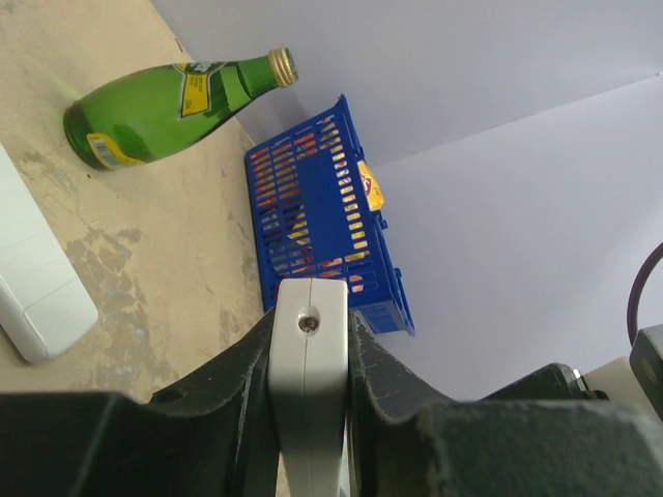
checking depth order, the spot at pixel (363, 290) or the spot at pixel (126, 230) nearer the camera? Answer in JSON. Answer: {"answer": "spot at pixel (126, 230)"}
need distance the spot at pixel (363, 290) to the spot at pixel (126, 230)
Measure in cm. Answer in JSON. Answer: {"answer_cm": 32.3}
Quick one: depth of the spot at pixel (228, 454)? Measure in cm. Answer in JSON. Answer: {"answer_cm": 6.3}
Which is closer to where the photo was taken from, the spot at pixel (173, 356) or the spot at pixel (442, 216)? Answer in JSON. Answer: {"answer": "spot at pixel (173, 356)"}
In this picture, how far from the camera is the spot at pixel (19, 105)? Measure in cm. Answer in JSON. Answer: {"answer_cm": 28.0}
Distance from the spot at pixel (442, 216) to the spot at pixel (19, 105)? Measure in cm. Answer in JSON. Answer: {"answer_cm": 77.4}
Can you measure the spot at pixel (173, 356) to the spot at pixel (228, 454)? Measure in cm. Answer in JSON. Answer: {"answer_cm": 34.3}
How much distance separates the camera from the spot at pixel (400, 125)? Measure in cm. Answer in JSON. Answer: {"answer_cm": 88.0}
